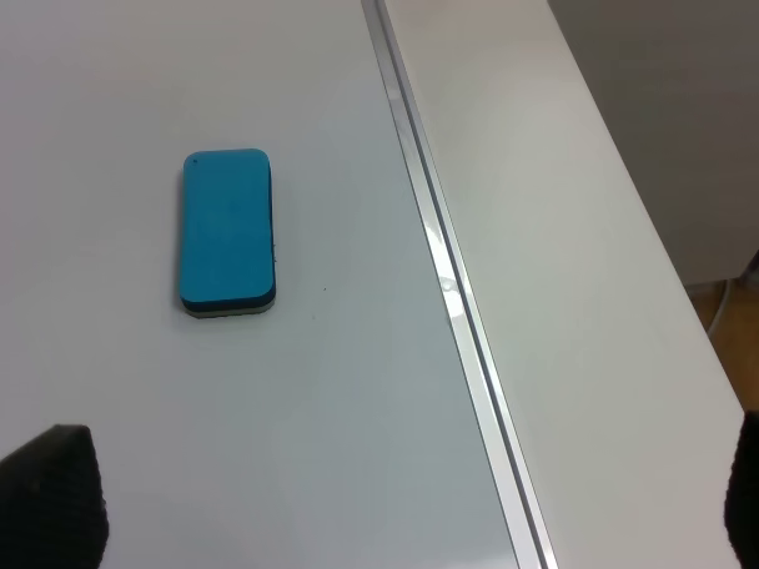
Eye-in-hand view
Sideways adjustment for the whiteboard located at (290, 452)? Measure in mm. Left 50 mm.
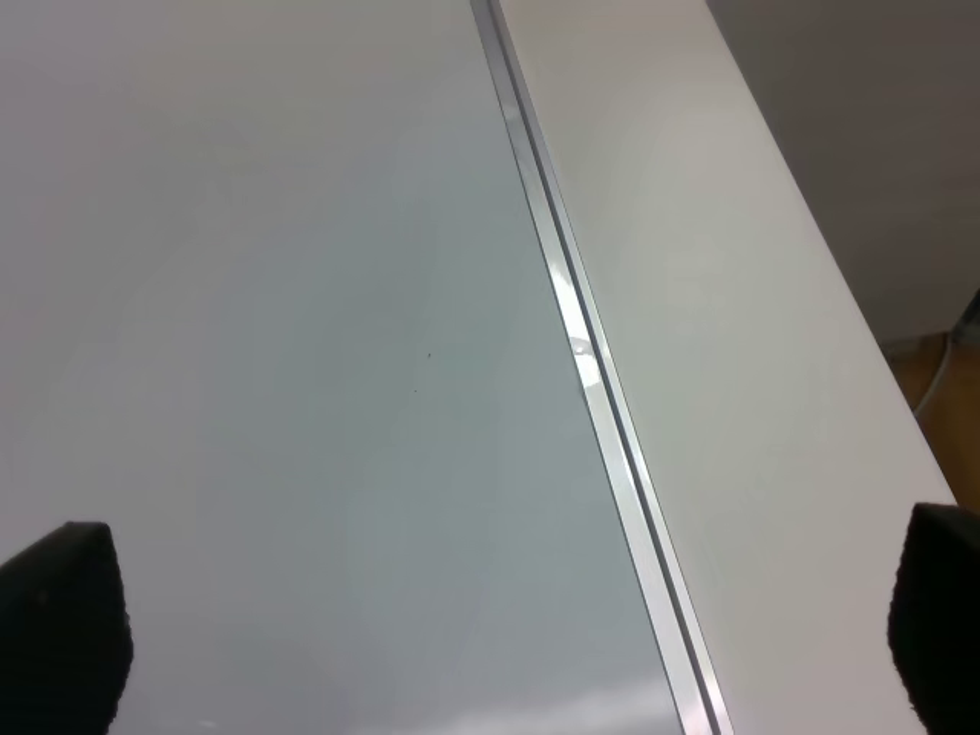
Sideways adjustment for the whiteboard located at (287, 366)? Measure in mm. Left 87 mm.
